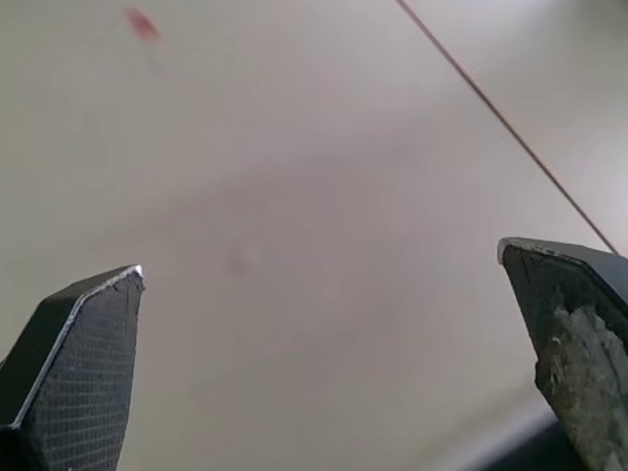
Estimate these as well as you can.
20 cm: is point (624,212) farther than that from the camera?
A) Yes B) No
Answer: A) Yes
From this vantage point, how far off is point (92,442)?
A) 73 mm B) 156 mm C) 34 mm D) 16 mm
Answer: A) 73 mm
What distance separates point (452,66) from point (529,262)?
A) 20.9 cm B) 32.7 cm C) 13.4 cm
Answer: A) 20.9 cm
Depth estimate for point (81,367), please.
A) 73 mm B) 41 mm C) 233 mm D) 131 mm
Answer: A) 73 mm
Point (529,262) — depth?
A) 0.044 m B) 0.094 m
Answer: B) 0.094 m
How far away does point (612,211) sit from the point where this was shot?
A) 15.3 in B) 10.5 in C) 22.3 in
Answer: B) 10.5 in
